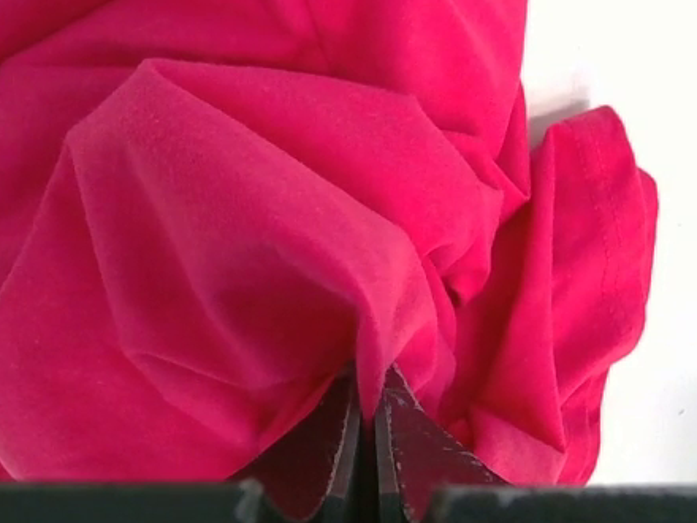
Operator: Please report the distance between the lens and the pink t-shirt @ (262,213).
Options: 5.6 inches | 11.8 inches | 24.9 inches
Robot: 5.6 inches
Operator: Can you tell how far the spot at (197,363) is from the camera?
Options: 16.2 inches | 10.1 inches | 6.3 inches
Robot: 6.3 inches
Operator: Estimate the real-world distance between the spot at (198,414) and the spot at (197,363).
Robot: 0.7 inches
